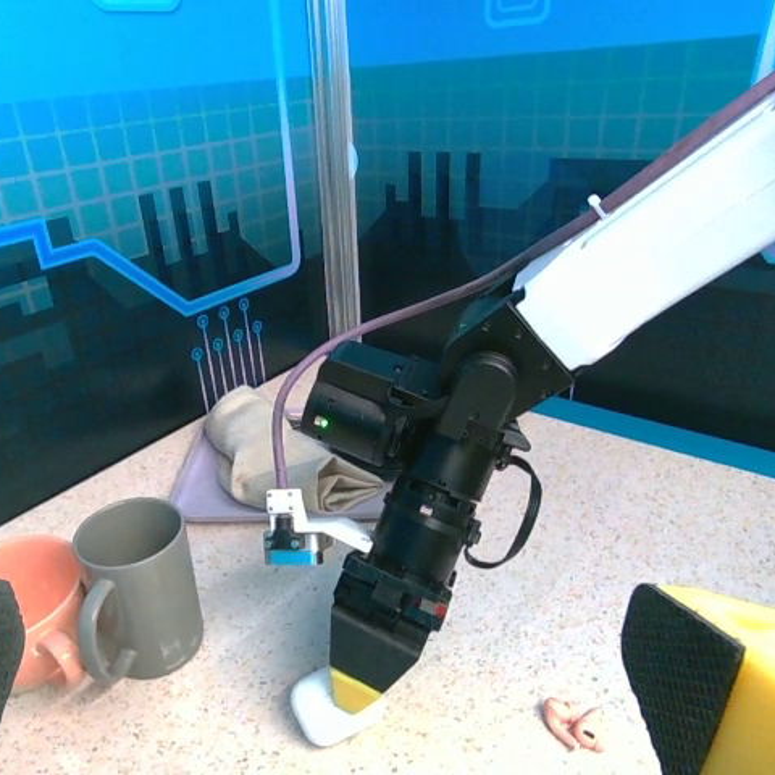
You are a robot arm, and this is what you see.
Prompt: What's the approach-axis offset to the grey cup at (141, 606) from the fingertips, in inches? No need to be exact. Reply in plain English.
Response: Projected onto the approach axis, the distance from the fingertips to the grey cup at (141, 606) comes to 10 inches.

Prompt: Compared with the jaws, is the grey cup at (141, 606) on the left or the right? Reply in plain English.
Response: From the hand's current position, the grey cup at (141, 606) is to the left.

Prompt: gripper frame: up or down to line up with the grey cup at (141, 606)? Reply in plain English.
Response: To aim directly at the grey cup at (141, 606), the end effector must shift, in its own frame, down.

